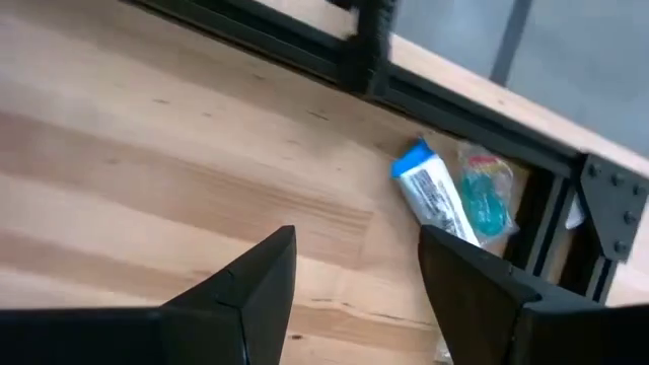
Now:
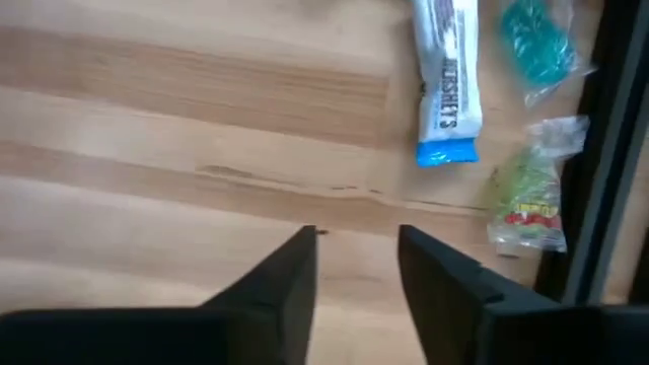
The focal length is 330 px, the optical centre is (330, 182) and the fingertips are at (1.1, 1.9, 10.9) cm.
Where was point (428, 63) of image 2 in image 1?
[427, 220]
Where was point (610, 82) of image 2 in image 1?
[528, 241]
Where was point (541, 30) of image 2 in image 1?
[492, 205]
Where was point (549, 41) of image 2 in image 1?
[496, 212]
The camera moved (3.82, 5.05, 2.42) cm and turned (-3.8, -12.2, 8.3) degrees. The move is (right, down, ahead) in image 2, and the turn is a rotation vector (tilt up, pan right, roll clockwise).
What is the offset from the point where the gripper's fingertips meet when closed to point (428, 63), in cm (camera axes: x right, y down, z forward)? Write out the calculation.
Match in image 1: (427, 220)
Lens distortion: small
Corrected for the turn = (427, 220) rotated by (3.8, 12.2, -8.3) degrees = (512, 179)
Shift in y = 179 − 63 = 116 px
Pixels from centre = 179 − 182 = -3 px
Depth = (focal length × move down − pixels from centre × move ahead) / shift = (330 × 5.05 − (-3) × 2.42) / 116 = (1666.5 − (-7.26)) / 116 = 1673.76 / 116 = 14.4 cm
Right of the camera = (x − centre x) × depth / focal length = (428 − 330) × 14.4 / 330 = 4.3 cm
Down from the camera = (y − centre y) × depth / focal length = (63 − 182) × 14.4 / 330 = -5.2 cm
From the fingertips = (right, down, depth) − fingertips = (4.3, -5.2, 14.4) − (1.1, 1.9, 10.9) = (3.2, -7.1, 3.5) cm
Between the fingers? no
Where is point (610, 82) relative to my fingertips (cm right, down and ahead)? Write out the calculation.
Match in image 1: (528, 241)
Lens distortion: small
Corrected for the turn = (528, 241) rotated by (3.8, 12.2, -8.3) degrees = (644, 187)
Shift in y = 187 − 82 = 105 px
Pixels from centre = 187 − 182 = 5 px
Depth = (focal length × move down − pixels from centre × move ahead) / shift = (330 × 5.05 − 5 × 2.42) / 105 = (1666.5 − 12.1) / 105 = 1654.4 / 105 = 15.8 cm
Right of the camera ≈ 13.6 cm
Down from the camera ≈ -4.8 cm
From the fingertips = (right, down, depth) − fingertips = (13.6, -4.8, 15.8) − (1.1, 1.9, 10.9) = (12.5, -6.7, 4.9) cm
Between the fingers? no
